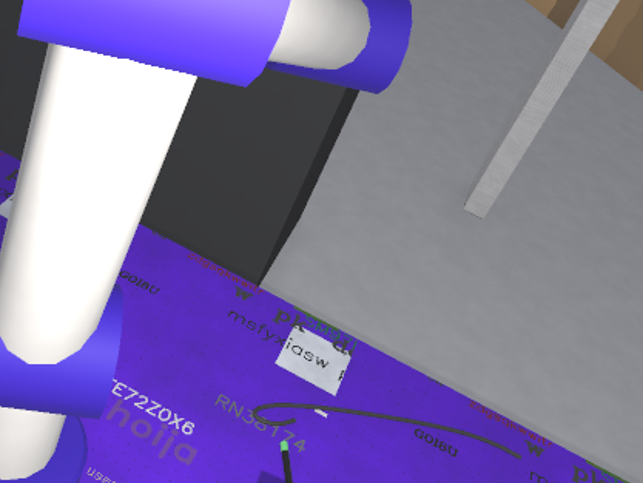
Q1. How far is the surface at 551,349 from me, looking through this camera?
A1. Roughly 225.8 cm

Q2. depth check: the surface at 76,36 beyond the surface at 110,323?
A2. No

Q3. ok so the surface at 148,411 and the surface at 50,408, which one is further away from the camera in this shot
A3. The surface at 148,411

Q4. Depth difference? the surface at 207,323 vs. the surface at 124,414.
A4. Roughly 12.6 cm

